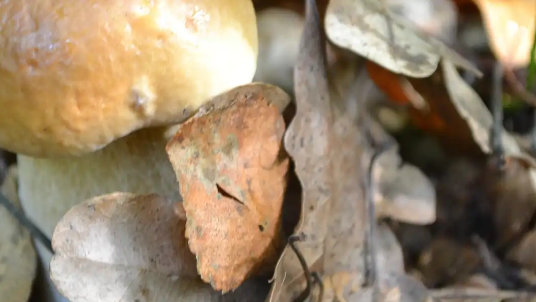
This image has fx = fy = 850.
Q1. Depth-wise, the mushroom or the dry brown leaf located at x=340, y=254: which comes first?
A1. mushroom

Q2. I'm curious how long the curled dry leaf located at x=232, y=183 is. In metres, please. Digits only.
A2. 0.035

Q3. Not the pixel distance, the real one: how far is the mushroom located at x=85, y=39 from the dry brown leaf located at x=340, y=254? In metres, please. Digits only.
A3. 0.064

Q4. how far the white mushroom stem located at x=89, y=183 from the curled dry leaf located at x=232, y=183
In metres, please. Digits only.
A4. 0.030

